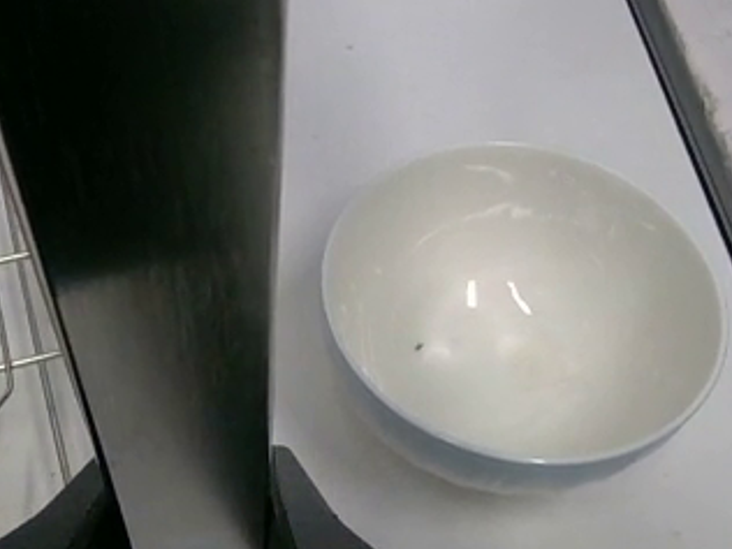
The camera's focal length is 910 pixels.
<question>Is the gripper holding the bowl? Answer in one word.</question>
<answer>No</answer>
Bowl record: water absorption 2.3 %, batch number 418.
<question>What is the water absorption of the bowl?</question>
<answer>The bowl's water absorption is 2.3 %.</answer>
<question>Let's figure out how wide the loose white bowl at 520,313 is. Reply in plain English.</question>
<answer>The loose white bowl at 520,313 has a width of 116 mm.</answer>
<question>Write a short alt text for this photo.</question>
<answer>Empty white bowl beside a dark metallic panel</answer>
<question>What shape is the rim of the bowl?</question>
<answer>Round</answer>
